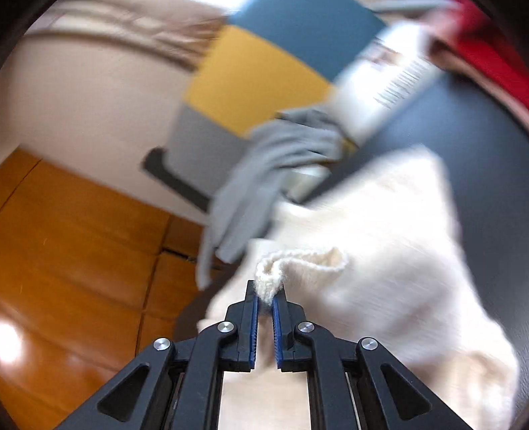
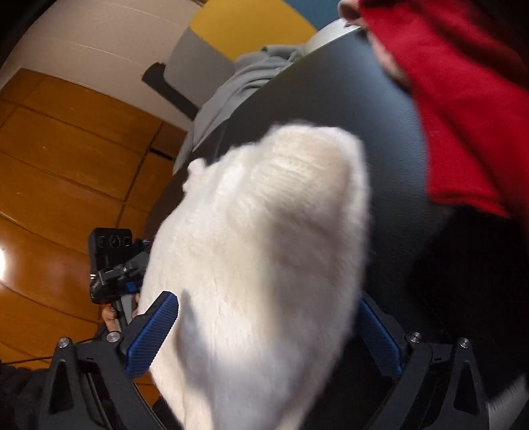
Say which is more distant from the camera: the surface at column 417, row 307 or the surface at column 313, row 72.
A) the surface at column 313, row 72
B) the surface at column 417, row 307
A) the surface at column 313, row 72
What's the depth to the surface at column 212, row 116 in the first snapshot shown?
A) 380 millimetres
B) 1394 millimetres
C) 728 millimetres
C) 728 millimetres
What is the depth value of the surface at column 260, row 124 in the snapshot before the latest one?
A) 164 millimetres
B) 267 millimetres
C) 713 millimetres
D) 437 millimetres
C) 713 millimetres
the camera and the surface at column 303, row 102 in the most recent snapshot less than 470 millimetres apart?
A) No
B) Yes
B) Yes
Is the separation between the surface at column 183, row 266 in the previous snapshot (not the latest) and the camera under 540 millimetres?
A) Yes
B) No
B) No
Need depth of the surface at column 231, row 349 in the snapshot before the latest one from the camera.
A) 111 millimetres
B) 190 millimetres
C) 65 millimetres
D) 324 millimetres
C) 65 millimetres
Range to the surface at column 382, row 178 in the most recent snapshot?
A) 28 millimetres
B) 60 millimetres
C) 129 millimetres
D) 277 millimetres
C) 129 millimetres
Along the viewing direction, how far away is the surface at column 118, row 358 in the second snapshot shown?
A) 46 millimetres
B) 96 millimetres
A) 46 millimetres
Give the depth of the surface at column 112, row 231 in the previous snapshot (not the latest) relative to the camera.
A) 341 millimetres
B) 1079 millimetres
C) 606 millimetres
B) 1079 millimetres
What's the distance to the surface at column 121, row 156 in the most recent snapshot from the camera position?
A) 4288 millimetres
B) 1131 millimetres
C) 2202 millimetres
B) 1131 millimetres
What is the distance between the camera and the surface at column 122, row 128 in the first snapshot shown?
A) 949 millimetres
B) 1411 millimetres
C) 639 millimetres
A) 949 millimetres
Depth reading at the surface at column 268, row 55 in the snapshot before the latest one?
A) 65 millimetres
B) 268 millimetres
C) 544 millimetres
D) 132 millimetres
C) 544 millimetres
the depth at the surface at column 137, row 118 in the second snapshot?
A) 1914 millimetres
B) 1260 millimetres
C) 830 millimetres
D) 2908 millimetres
B) 1260 millimetres
